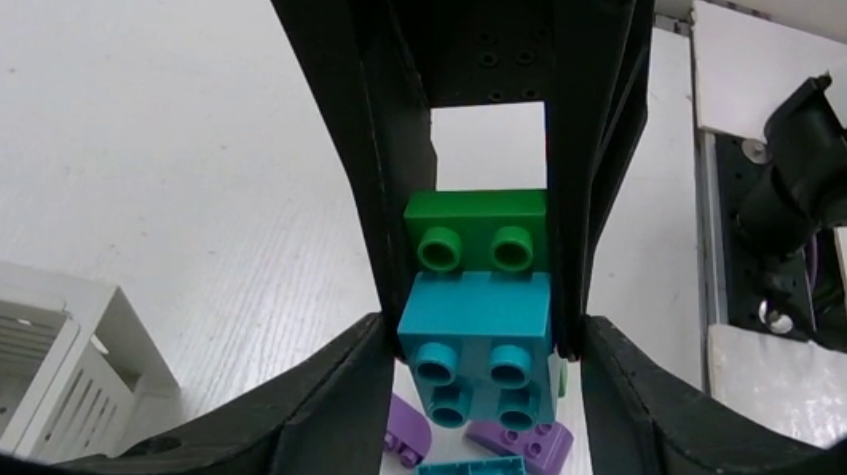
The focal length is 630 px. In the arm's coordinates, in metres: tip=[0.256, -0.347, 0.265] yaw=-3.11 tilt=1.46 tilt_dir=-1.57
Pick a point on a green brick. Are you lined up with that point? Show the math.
Green brick: at (460, 228)
Going straight down, the gripper lands at: (484, 328)
Offset right in the picture ≈ -0.010 m
Offset up in the picture ≈ 0.012 m
Picture right, in the arm's axes = (cos(yaw), sin(yaw)) = (cos(-3.11), sin(-3.11)) = (-1.000, -0.032)
Picture up, in the arm's axes = (-sin(yaw), cos(yaw)) = (0.032, -1.000)
Move = offset right * picture right + offset up * picture up = -0.010 * (-1.000, -0.032) + 0.012 * (0.032, -1.000) = (0.010, -0.012) m
Goal = tip + move = (0.256, -0.347) + (0.010, -0.012) = (0.266, -0.359) m
Length of the move = sqrt(0.010^2 + (-0.012)^2) = 0.016 m
Lined up (within 0.02 m)? 0.016 < 0.02, so yes
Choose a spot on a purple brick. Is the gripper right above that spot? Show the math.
Purple brick: at (410, 435)
Going straight down, the gripper lands at: (484, 328)
Offset right in the picture ≈ -0.001 m
Offset up in the picture ≈ 0.039 m (measured parallel to the ground, though from here the point appears below the landing spot)
Picture right, in the arm's axes = (cos(yaw), sin(yaw)) = (cos(-3.11), sin(-3.11)) = (-1.000, -0.032)
Picture up, in the arm's axes = (-sin(yaw), cos(yaw)) = (0.032, -1.000)
Move = offset right * picture right + offset up * picture up = -0.001 * (-1.000, -0.032) + 0.039 * (0.032, -1.000) = (0.002, -0.039) m
Goal = tip + move = (0.256, -0.347) + (0.002, -0.039) = (0.258, -0.386) m
Length of the move = sqrt(0.002^2 + (-0.039)^2) = 0.039 m
Lined up (within 0.02 m)? 0.039 >= 0.02, so no
